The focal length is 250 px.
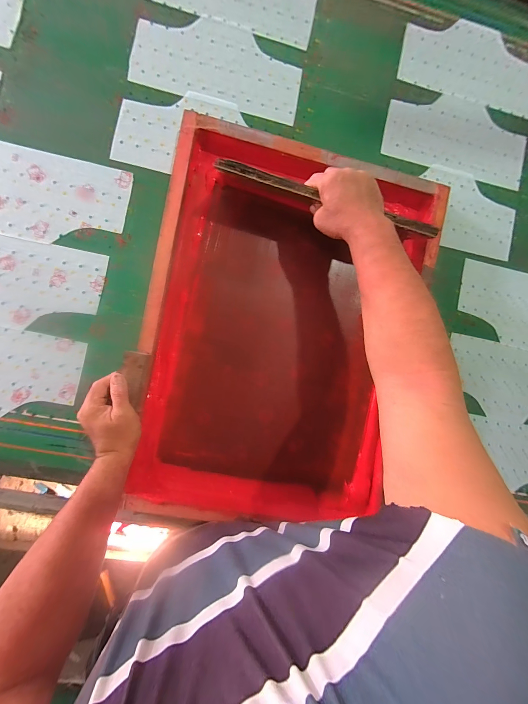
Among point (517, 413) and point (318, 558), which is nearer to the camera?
point (318, 558)

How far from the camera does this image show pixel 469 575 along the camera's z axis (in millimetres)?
159

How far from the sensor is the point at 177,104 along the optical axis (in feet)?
1.613

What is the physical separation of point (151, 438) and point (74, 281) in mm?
333

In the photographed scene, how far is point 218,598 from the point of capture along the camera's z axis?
10.08 inches

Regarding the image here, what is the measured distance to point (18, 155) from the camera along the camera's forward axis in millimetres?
464

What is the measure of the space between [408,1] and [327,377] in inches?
33.05

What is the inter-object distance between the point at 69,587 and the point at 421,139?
965 millimetres

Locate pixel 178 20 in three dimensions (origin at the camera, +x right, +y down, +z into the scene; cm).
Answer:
(-17.0, -65.9, 49.6)

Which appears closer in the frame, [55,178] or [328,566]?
[328,566]

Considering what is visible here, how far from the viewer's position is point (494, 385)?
1.832 feet

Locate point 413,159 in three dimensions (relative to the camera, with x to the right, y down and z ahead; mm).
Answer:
(321, -414, 536)

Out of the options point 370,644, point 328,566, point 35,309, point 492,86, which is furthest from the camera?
point 492,86

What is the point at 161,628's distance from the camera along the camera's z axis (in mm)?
239

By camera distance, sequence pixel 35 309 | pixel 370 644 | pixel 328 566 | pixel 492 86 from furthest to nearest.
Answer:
pixel 492 86, pixel 35 309, pixel 328 566, pixel 370 644

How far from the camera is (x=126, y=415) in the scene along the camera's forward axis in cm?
38.6

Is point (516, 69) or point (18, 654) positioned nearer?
point (18, 654)

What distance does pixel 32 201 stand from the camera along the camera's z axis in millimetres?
467

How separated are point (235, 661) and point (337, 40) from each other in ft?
3.180

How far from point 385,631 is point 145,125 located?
0.769 m

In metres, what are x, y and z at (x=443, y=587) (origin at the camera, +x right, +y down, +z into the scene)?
(0.116, 0.151, 0.161)

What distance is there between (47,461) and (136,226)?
480mm

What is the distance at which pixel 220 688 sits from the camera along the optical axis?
178 mm
